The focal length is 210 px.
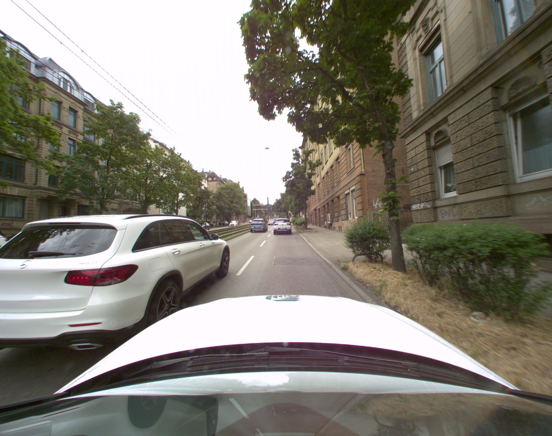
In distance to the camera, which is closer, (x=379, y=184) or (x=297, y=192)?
(x=379, y=184)

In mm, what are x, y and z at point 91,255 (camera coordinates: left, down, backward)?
(1743, 354, -1914)

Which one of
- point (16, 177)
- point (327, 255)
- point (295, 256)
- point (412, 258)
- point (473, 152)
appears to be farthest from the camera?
point (16, 177)

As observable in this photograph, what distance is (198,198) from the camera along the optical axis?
4161cm

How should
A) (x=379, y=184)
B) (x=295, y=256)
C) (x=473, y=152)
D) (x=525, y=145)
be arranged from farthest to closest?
(x=379, y=184), (x=295, y=256), (x=473, y=152), (x=525, y=145)

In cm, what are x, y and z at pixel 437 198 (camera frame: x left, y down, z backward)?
(-550, -62, -720)

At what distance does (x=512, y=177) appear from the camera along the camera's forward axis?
4898 mm

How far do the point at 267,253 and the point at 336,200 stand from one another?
1218 cm

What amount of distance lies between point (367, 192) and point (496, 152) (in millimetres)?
7487

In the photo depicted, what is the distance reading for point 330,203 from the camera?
21498mm

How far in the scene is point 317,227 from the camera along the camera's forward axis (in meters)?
28.0

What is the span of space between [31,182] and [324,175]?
95.5 feet

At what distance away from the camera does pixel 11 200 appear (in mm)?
18187

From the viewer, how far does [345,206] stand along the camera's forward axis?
16572 millimetres

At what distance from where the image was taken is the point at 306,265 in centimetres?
660

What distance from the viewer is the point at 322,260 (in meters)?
7.42

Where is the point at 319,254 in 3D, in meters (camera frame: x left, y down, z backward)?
(-1.63, 1.52, -8.51)

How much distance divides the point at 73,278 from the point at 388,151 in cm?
550

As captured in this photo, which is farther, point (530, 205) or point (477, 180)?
point (477, 180)

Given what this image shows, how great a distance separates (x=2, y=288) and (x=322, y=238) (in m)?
13.3

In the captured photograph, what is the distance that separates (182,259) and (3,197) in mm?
26526

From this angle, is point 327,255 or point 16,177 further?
point 16,177

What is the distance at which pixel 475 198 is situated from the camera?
5.60 metres
